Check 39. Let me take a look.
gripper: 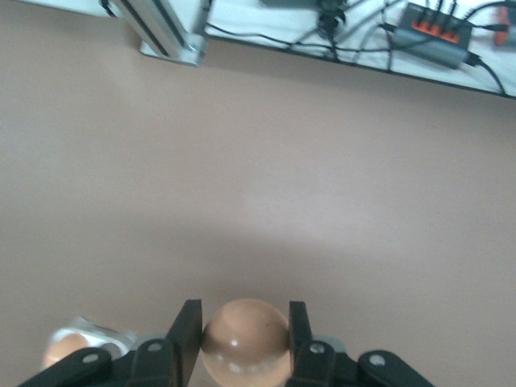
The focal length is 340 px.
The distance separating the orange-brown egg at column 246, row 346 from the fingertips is 1.8 centimetres.
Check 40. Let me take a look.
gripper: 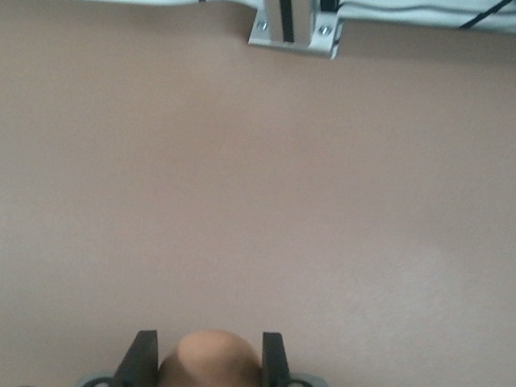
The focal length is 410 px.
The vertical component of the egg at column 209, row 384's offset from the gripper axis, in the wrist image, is 0.3 centimetres down.
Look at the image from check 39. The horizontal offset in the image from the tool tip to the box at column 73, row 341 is 22.3 centimetres left.
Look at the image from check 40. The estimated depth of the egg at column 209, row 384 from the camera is 14.9 centimetres.
